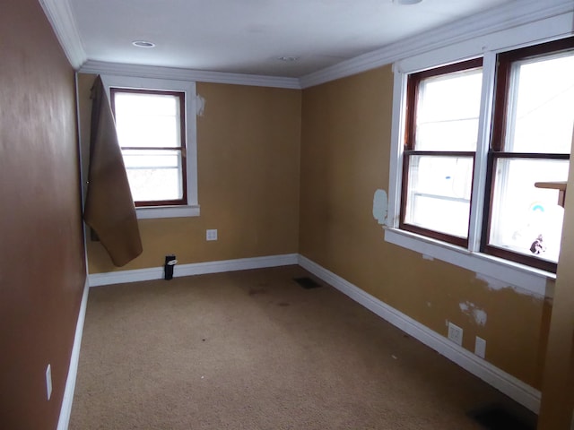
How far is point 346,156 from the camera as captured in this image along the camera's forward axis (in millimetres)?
3934

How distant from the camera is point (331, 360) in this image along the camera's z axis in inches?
111

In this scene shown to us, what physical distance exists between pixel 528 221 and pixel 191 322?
2.57m

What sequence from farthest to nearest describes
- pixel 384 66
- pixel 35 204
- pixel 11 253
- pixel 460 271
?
pixel 384 66 → pixel 460 271 → pixel 35 204 → pixel 11 253

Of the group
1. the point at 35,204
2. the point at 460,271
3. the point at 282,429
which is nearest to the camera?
the point at 35,204

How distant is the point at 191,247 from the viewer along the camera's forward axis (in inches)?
181

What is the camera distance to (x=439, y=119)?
296cm

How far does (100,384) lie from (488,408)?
228 cm

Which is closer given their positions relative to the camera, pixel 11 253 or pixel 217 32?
pixel 11 253

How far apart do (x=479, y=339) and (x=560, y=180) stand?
1.09 meters

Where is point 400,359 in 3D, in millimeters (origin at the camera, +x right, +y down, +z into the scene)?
(784, 1001, 2838)

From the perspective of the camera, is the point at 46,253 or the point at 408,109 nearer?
the point at 46,253

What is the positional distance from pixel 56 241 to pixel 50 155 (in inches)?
18.1

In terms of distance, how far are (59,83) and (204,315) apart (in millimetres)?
2080

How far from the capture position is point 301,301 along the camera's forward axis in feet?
12.8

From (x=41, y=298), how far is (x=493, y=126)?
2551 mm

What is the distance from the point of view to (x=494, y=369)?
8.29ft

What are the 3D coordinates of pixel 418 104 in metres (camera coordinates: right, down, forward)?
(1.00, -0.84, 3.13)

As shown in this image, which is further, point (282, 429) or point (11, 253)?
point (282, 429)

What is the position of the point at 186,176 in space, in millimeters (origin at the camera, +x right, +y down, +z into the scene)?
(-1078, -411, 4426)

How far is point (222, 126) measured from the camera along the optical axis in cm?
452

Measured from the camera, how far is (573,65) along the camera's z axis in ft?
6.93

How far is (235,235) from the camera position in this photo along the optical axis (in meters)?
4.79
